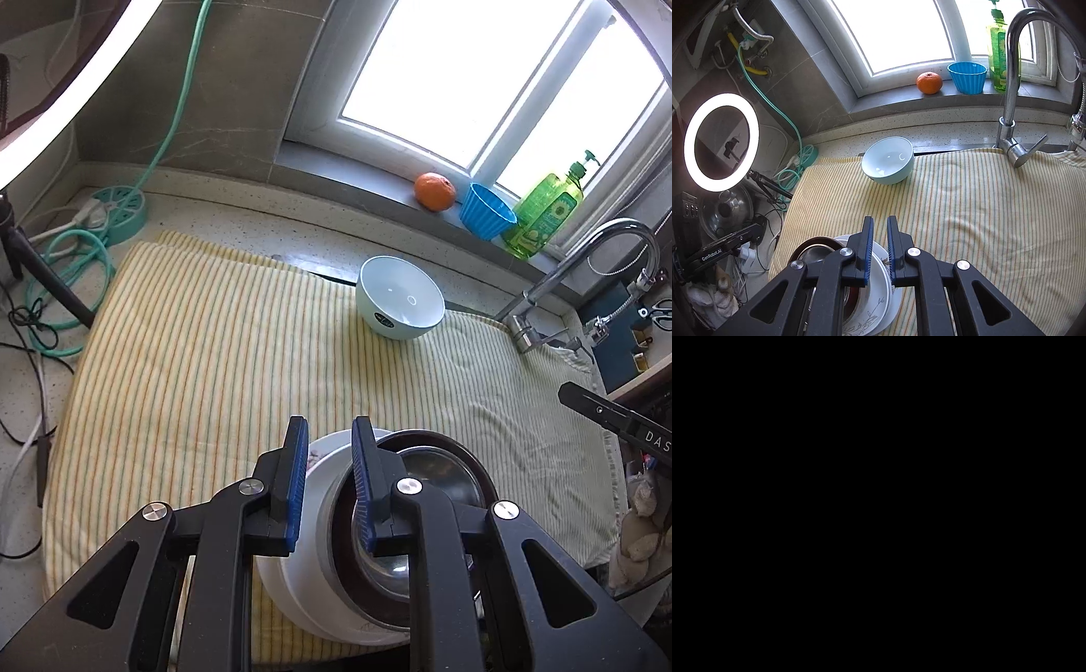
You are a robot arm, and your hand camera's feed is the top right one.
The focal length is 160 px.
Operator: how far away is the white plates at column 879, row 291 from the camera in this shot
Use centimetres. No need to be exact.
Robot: The white plates at column 879, row 291 sits about 20 cm away.
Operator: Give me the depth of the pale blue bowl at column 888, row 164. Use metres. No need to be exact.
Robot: 0.34 m or so.
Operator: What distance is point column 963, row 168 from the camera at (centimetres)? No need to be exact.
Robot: 29 cm.
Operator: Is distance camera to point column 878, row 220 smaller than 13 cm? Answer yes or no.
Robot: no
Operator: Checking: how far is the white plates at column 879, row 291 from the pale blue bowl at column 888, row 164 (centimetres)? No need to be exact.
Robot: Looks like 25 cm.
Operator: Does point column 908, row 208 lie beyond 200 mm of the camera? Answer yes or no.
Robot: yes
